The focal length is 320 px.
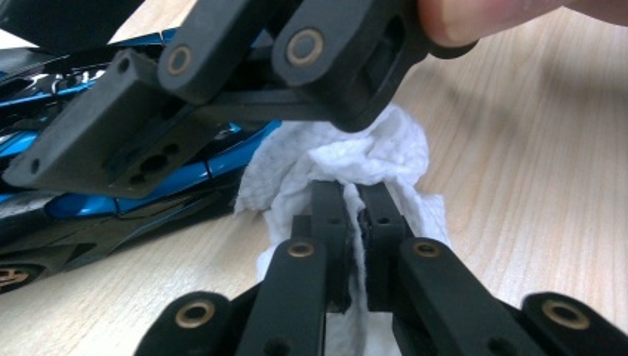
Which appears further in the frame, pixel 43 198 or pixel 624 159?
pixel 624 159

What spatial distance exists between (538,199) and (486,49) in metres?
0.089

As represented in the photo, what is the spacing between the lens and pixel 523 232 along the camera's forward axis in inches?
4.97

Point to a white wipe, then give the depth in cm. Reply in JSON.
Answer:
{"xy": [348, 159], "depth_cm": 8.5}

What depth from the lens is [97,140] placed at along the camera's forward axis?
5.8 centimetres

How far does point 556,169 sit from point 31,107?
0.192 m

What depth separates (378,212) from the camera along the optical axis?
0.227 feet

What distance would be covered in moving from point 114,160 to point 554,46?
0.232 meters

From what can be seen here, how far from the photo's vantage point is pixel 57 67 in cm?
8.9

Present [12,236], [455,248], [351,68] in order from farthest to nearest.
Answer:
[455,248] → [12,236] → [351,68]

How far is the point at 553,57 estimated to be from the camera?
183mm

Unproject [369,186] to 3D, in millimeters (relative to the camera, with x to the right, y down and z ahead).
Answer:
(14, 2, 84)

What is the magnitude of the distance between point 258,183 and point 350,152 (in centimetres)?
2.8

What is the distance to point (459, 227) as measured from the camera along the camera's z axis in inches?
4.82

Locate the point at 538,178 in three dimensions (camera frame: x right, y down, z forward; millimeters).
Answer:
(98, 0, 140)

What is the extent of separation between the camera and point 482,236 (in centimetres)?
12.2

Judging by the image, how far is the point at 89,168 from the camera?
6.2cm

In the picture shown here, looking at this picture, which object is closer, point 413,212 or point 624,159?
point 413,212
